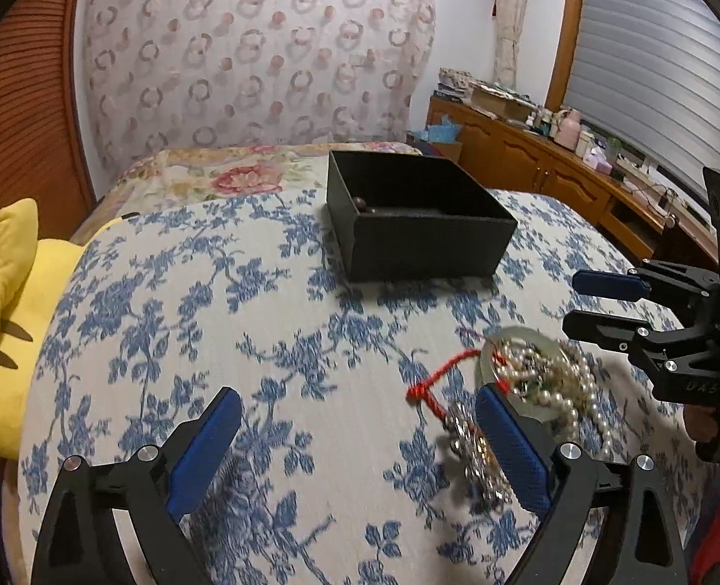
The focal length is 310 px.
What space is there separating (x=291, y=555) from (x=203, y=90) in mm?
2093

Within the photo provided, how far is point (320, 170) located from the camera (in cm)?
107.9

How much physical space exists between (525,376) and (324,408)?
115 mm

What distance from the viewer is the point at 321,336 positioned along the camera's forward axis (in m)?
0.181

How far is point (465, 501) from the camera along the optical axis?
0.116 metres

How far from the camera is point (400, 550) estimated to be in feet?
0.321

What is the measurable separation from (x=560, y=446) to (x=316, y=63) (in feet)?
6.964

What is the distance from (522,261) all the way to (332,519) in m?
0.272

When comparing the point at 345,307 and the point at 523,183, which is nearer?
the point at 345,307

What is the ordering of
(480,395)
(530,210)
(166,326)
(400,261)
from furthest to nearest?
(530,210) → (400,261) → (166,326) → (480,395)

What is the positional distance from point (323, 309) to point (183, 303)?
99 millimetres

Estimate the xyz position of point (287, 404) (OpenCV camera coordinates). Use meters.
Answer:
(-0.037, 0.057, 0.147)

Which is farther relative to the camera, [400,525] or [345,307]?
[345,307]

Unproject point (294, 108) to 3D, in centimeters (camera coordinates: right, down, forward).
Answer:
(-42.4, -120.2, 170.3)

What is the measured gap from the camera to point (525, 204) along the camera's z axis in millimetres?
386

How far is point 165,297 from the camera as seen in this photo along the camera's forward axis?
0.188 m

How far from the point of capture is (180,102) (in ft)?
4.506

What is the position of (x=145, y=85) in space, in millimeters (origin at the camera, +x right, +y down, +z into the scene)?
(-1297, -1278, 1181)

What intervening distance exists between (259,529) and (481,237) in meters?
0.225

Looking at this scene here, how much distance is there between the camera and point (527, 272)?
258 mm

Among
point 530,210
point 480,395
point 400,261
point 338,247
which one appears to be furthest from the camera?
point 530,210

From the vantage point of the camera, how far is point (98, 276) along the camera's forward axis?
194mm

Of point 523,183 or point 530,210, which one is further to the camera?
point 523,183
